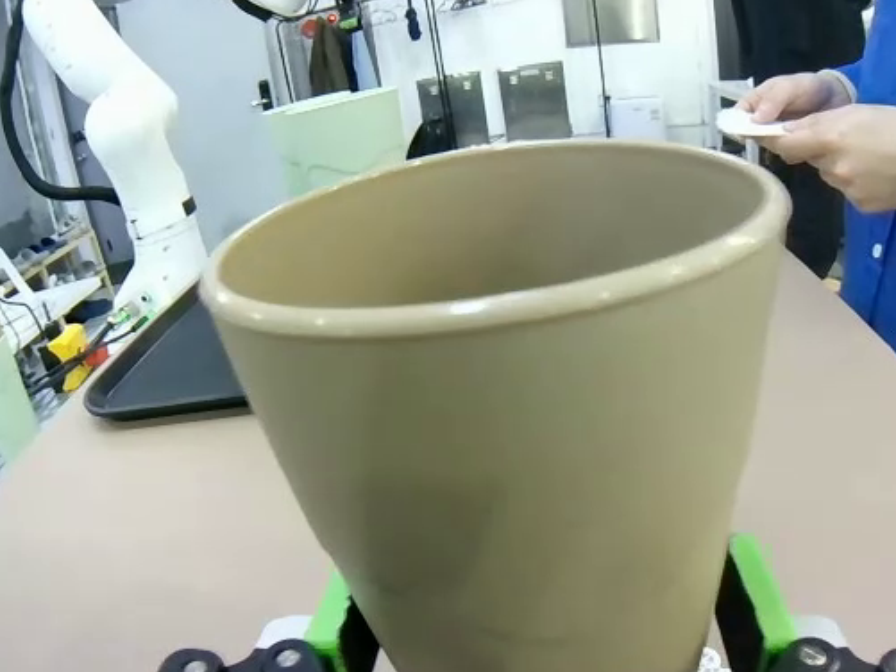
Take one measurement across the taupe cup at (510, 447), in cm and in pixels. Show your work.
Physical size ≈ 6.1 cm
Opposite edges: (265, 431), (742, 464)
Size in the image = √((742 − 265)² + (464 − 431)²) = 478 px
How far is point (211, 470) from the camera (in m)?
0.320
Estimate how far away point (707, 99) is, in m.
4.036
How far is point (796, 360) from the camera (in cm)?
34.1
